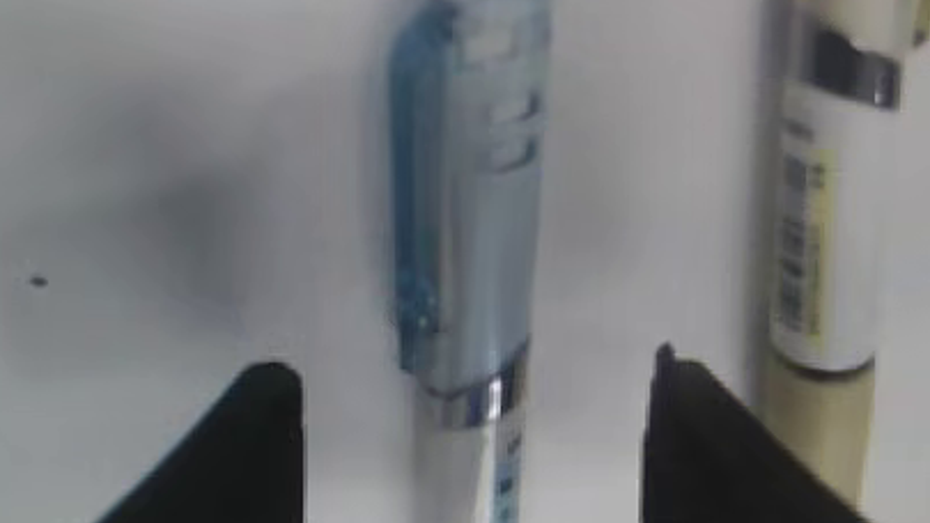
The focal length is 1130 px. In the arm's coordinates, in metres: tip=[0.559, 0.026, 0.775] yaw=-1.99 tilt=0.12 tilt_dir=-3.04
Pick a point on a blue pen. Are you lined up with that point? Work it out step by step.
Blue pen: pixel (469, 60)
Going straight down, the gripper lands at: (470, 409)
Gap right in the image ≈ -0.001 m
Gap up in the image ≈ 0.041 m
Image right, in the arm's axes = (cos(yaw), sin(yaw)) = (cos(-1.99), sin(-1.99)) = (-0.407, -0.913)
Image up, in the arm's axes = (-sin(yaw), cos(yaw)) = (0.913, -0.407)
Move = gap right * image right + gap up * image up = -0.001 * (-0.407, -0.913) + 0.041 * (0.913, -0.407) = (0.038, -0.016) m
New position = tip + move = (0.559, 0.026) + (0.038, -0.016) = (0.597, 0.010) m
Length of the move = sqrt(0.038^2 + (-0.016)^2) = 0.041 m
Lined up (within 0.02 m)? 0.041 >= 0.02, so no
